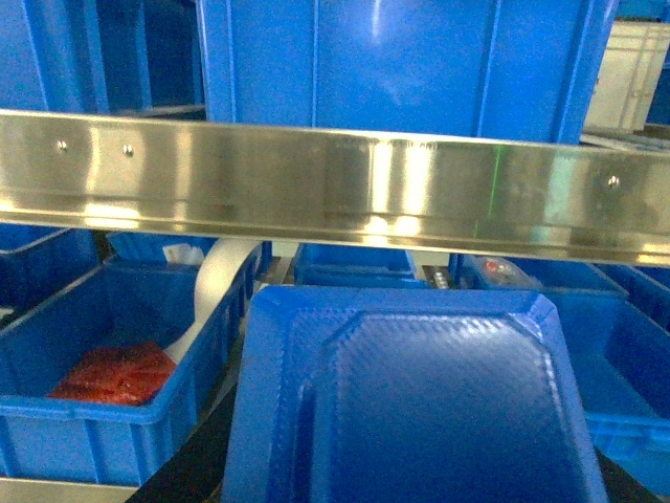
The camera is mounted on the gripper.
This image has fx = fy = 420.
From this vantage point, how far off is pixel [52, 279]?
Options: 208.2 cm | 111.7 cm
111.7 cm
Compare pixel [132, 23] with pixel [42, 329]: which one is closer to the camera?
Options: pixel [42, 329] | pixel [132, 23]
pixel [132, 23]
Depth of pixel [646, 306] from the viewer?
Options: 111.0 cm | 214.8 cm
111.0 cm
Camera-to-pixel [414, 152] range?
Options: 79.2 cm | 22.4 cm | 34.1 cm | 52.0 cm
34.1 cm
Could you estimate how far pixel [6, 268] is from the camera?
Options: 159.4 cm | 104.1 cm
104.1 cm
